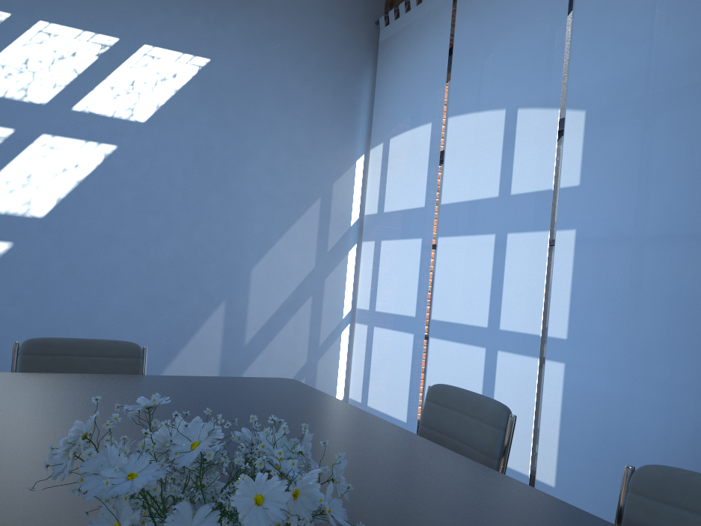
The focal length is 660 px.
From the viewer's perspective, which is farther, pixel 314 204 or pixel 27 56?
pixel 314 204

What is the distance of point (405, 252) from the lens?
5425 millimetres

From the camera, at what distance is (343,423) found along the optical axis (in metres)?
2.15

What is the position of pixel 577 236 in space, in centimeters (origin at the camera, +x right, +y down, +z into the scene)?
(127, -15, 371)

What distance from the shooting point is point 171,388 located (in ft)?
8.26

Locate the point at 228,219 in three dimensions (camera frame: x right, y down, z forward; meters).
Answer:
(-1.05, -0.37, 5.73)

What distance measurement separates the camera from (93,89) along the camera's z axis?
17.3ft

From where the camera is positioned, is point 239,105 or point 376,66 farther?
point 376,66

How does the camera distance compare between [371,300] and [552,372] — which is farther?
[371,300]

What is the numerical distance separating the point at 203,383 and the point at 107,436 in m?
2.12

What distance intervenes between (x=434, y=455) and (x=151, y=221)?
4.18 metres

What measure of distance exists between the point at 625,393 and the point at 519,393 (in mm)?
798

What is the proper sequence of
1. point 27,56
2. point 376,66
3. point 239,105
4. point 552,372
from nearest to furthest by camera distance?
point 552,372, point 27,56, point 239,105, point 376,66

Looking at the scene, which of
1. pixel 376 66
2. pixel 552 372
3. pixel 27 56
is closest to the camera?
pixel 552 372

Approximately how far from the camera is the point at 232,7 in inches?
226

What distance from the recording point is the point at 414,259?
17.3 feet

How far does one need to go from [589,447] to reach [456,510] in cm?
241

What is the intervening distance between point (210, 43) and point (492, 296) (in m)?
3.24

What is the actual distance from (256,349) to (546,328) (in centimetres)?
252

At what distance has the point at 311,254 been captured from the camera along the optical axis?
19.9 ft

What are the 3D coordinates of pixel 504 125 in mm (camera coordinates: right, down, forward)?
(1021, -911, 4414)

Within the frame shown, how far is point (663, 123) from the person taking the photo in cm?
328

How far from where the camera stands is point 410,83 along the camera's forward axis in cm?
563
